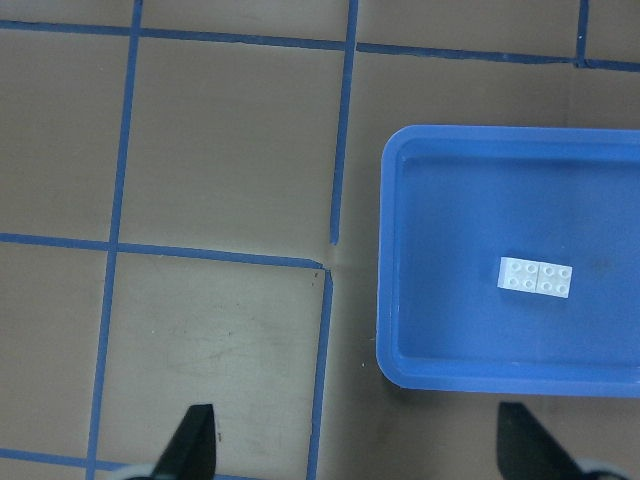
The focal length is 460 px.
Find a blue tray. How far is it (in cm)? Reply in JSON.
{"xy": [474, 195], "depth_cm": 49.7}
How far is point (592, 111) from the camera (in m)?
0.494
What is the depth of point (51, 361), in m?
0.511
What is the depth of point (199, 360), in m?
0.504
